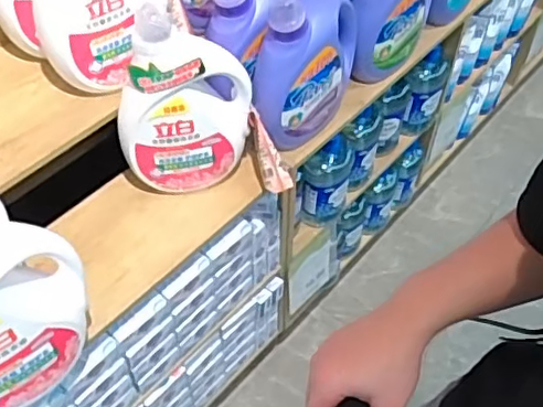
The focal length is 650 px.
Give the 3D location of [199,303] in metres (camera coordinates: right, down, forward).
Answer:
(-0.129, 0.182, 1.182)

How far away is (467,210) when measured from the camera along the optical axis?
2.249m

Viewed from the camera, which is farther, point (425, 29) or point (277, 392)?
point (277, 392)

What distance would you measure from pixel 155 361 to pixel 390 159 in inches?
32.69

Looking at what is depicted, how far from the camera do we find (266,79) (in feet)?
3.517

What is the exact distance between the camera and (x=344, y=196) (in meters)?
1.476

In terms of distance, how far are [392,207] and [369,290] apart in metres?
0.265

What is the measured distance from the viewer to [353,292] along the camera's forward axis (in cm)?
194.6

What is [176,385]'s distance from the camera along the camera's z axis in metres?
1.327

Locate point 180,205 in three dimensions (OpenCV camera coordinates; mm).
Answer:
(-153, 4, 1121)

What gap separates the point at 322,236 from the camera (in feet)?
4.946

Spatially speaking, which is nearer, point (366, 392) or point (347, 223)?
point (366, 392)

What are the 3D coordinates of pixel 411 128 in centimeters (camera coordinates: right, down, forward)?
(36.5, -19.5, 167.5)

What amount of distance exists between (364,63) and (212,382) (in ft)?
2.590

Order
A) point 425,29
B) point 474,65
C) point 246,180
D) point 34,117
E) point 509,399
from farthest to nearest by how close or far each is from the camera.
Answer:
point 474,65 → point 425,29 → point 246,180 → point 34,117 → point 509,399

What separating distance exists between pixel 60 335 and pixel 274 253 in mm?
595

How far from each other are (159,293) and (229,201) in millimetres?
201

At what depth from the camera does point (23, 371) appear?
0.829m

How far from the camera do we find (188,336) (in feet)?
4.080

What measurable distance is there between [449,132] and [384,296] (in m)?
0.572

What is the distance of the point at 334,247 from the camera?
165.9cm

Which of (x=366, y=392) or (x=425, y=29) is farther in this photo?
(x=425, y=29)

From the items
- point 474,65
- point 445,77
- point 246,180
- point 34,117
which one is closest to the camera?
point 34,117
